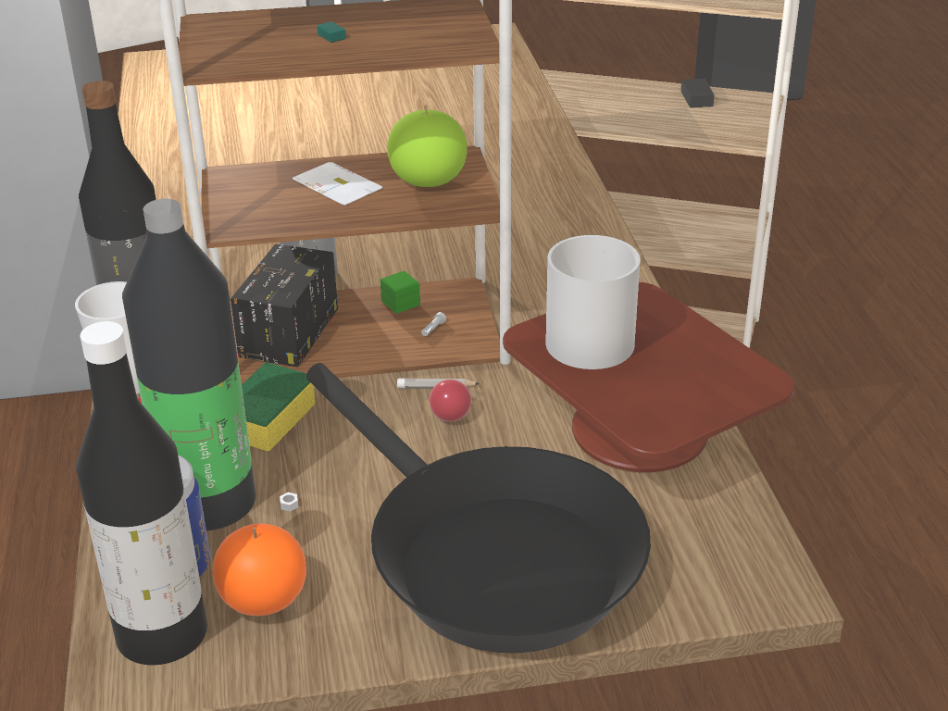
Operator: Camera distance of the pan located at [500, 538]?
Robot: about 4.0 ft
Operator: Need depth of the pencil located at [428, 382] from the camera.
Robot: about 4.7 ft
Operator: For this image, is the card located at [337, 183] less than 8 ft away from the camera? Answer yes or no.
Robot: yes
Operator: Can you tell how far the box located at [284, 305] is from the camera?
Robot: about 4.6 ft
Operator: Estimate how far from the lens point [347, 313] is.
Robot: about 5.0 ft
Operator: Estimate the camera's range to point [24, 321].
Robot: about 8.7 ft
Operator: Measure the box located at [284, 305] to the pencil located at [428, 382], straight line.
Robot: about 0.6 ft
